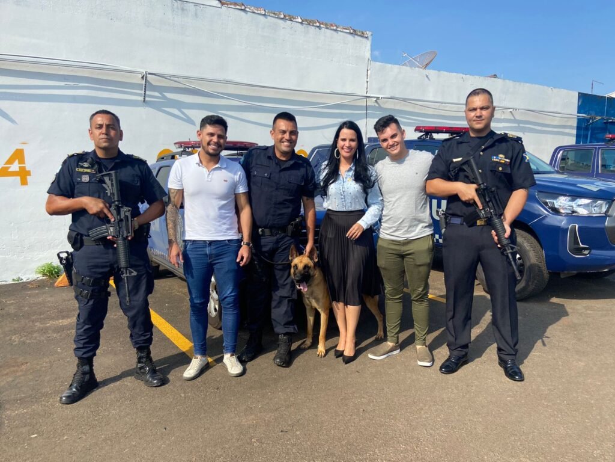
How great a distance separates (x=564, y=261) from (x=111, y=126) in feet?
15.1

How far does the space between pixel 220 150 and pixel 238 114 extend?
5228mm

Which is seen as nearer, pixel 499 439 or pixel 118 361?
pixel 499 439

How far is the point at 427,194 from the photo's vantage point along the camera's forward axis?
11.2 ft

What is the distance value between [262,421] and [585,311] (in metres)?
3.86

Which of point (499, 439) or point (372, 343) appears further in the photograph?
point (372, 343)

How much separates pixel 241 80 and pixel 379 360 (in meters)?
6.25

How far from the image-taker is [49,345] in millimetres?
4074

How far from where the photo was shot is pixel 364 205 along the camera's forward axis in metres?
3.46

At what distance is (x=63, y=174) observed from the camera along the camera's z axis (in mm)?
3000

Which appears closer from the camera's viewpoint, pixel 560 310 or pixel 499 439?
pixel 499 439

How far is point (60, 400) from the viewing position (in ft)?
9.95

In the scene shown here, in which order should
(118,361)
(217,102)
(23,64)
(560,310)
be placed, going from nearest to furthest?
(118,361) → (560,310) → (23,64) → (217,102)

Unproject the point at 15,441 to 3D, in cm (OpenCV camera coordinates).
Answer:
(-177, 128, 261)

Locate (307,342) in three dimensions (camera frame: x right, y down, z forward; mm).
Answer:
(-3, 1017, 3926)

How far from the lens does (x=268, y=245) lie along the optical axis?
3451 millimetres

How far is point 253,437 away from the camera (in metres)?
2.61

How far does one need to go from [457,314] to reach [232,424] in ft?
6.26

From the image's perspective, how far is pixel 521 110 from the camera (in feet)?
39.6

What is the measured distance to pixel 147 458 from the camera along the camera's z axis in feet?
8.00

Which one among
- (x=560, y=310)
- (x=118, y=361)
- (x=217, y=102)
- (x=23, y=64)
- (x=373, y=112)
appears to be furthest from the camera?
(x=373, y=112)

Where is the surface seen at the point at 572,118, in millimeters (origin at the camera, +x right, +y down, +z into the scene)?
(8097, -3421, 13133)

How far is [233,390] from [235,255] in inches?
39.3
